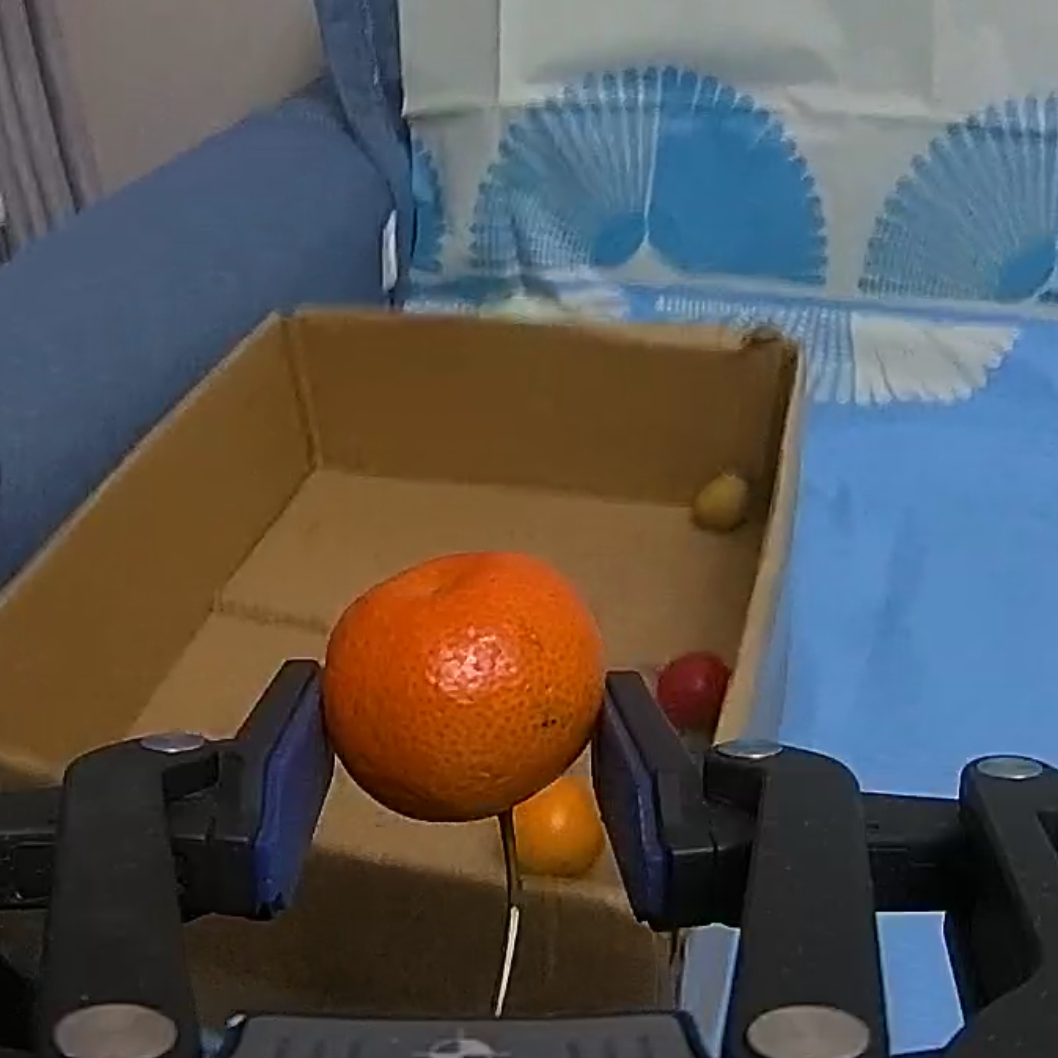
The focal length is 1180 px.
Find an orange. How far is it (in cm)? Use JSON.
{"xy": [462, 683], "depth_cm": 12.3}
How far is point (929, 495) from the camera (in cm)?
62.8
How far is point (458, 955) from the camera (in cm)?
31.7
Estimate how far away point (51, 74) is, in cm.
117.5
